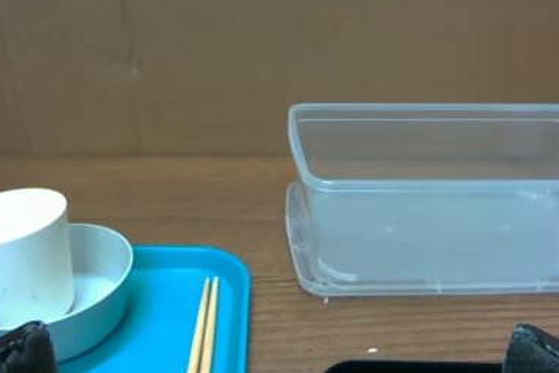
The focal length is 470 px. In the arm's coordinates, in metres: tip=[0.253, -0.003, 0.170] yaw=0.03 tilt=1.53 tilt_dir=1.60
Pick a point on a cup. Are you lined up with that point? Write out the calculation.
Cup: at (7, 257)
Spot straight below the gripper: below the image
Gap right in the image: about -0.166 m
Gap up in the image: about 0.166 m
Image right, in the arm's axes = (cos(yaw), sin(yaw)) = (cos(0.03), sin(0.03)) = (1.000, 0.030)
Image up, in the arm's axes = (-sin(yaw), cos(yaw)) = (-0.030, 1.000)
Move = gap right * image right + gap up * image up = -0.166 * (1.000, 0.030) + 0.166 * (-0.030, 1.000) = (-0.171, 0.161) m
Goal = tip + move = (0.253, -0.003) + (-0.171, 0.161) = (0.082, 0.158) m
Distance to move = sqrt((-0.171)^2 + 0.161^2) = 0.235 m
Lined up (within 0.02 m)? 0.235 >= 0.02, so no
